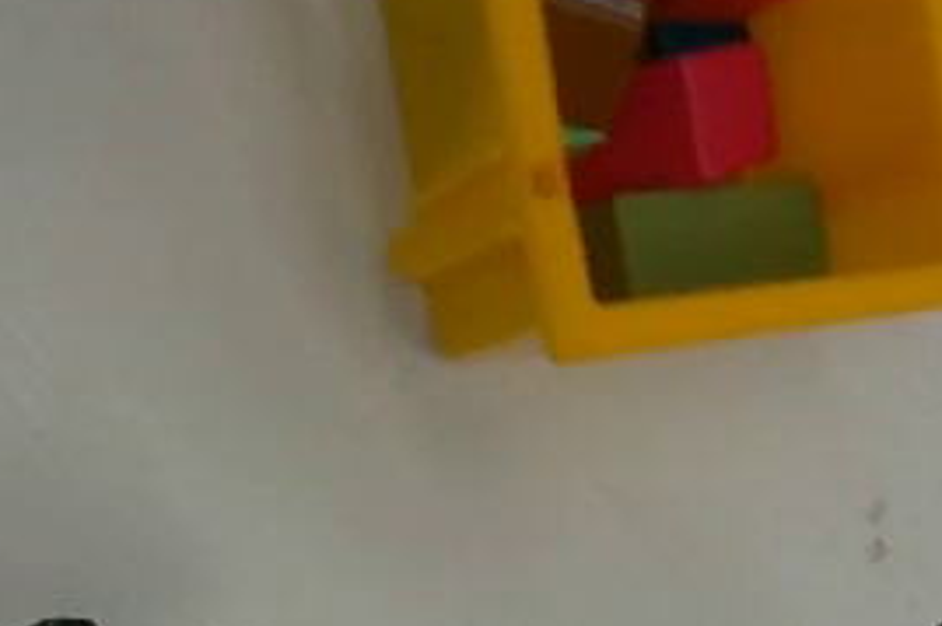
1. If someone blew on the red block at pixel x=691, y=127 from the side facing the middle of the photo, which way would it drift in the image, left or right?
right
2. To push the yellow tray at pixel x=863, y=50 off the nearer of the photo's left and right edges, which side of it do I poke, left or right?
left
